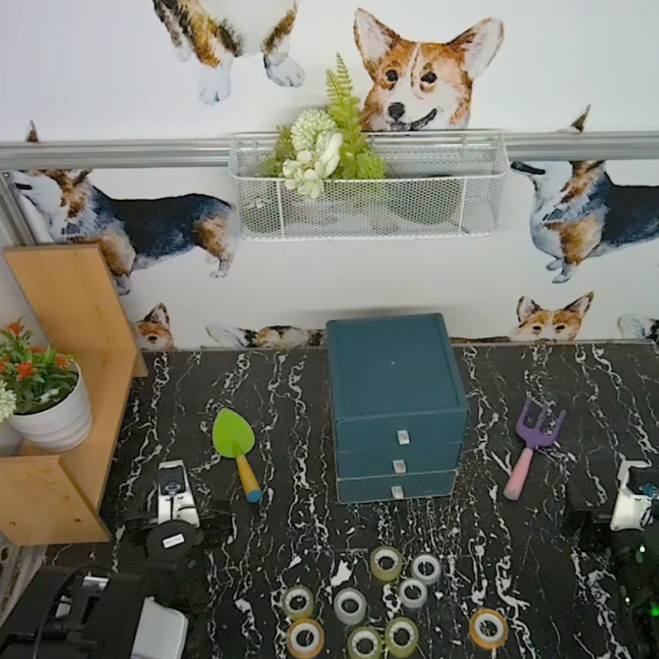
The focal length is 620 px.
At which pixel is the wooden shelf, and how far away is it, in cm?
(89, 313), 107.3 cm
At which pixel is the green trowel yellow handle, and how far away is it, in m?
(232, 436), 1.100 m
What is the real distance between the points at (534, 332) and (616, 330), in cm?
16.9
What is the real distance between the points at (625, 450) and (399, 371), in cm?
46.5
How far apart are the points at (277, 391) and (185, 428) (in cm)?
18.2
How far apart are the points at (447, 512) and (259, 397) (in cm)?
41.2
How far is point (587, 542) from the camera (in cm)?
85.2
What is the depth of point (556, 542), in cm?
97.0
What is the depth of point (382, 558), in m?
0.95
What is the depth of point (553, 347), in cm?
125.4
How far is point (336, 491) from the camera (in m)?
0.98
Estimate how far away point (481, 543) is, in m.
0.97
